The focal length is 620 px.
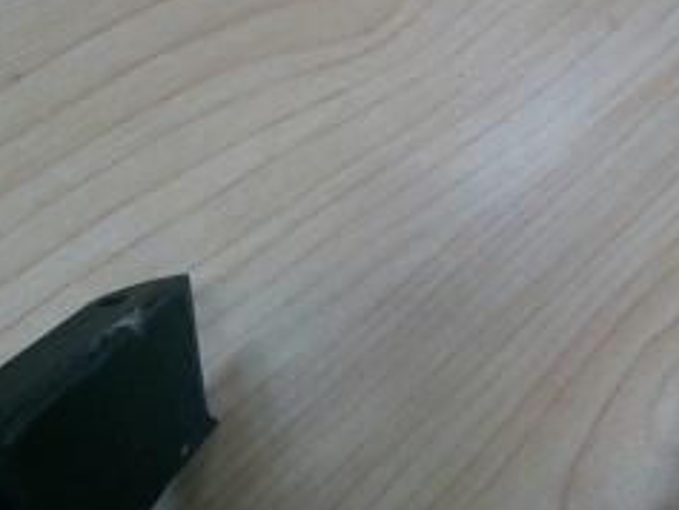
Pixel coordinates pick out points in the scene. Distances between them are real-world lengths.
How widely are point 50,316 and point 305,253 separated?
44mm

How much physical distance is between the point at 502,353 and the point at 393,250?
2.7 cm

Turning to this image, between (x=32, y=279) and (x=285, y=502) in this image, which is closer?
(x=285, y=502)

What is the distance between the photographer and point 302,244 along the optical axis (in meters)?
0.114

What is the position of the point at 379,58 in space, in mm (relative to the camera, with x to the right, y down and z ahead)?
(9, -41, 132)

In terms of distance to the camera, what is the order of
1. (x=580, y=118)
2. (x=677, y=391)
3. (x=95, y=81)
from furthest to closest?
(x=95, y=81) > (x=580, y=118) > (x=677, y=391)

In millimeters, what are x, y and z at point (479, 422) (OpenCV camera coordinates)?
(22, 26, 95)

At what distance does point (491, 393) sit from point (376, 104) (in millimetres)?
62

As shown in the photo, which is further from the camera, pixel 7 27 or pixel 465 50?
pixel 7 27

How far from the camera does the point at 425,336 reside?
0.103 metres

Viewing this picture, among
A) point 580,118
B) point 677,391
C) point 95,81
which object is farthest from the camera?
point 95,81

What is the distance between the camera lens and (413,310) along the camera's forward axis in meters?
0.105

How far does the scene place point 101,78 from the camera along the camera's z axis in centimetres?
13.9

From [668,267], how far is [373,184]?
5.5cm

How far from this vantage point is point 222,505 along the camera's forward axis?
0.315ft

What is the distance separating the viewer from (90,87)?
5.45 inches

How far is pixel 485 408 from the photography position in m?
0.096

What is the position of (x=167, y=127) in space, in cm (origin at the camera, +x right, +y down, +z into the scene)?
(-3.3, -2.5, 13.1)

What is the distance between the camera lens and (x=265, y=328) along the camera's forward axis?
10.8cm

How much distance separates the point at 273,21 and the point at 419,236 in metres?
0.062

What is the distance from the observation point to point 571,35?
12.7 centimetres

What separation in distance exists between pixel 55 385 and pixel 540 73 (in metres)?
0.103

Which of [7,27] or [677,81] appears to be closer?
[677,81]
